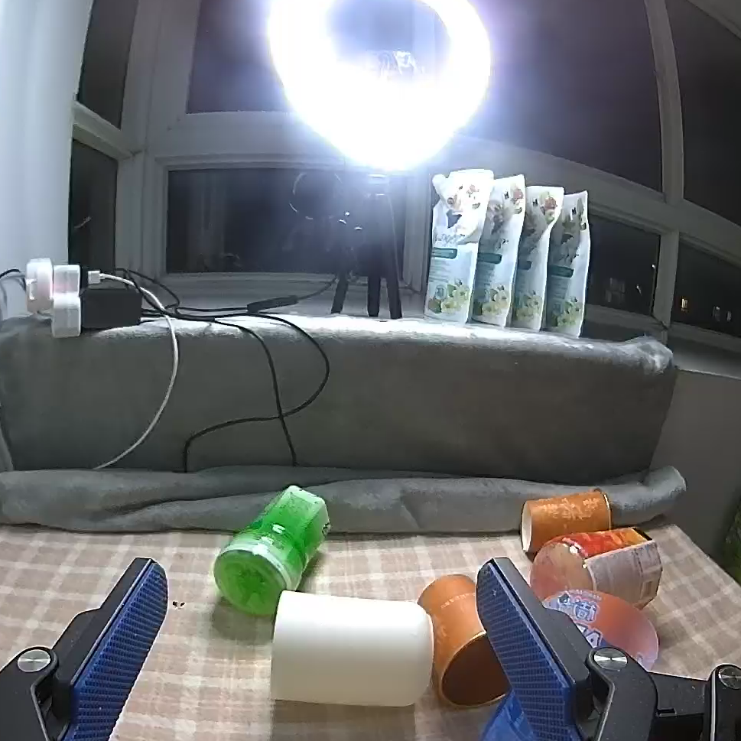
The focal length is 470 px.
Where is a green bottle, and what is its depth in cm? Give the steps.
Pixel: (272, 547)
Edge pixels: (247, 525), (303, 575)
Size in pixels = sqrt((303 - 247)**2 + (575 - 525)**2) = 75 px
Physical size ~ 5.9 cm
Depth = focal length * physical size / size in pixels = 470 * 5.9 / 75 = 37.0 cm
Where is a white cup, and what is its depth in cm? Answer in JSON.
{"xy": [349, 650], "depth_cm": 25.5}
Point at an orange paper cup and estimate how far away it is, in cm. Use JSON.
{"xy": [459, 641], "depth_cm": 26.4}
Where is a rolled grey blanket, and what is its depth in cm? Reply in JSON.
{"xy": [332, 499], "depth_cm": 46.2}
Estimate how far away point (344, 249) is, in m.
0.504
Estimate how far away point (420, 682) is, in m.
0.254
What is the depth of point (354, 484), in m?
0.477
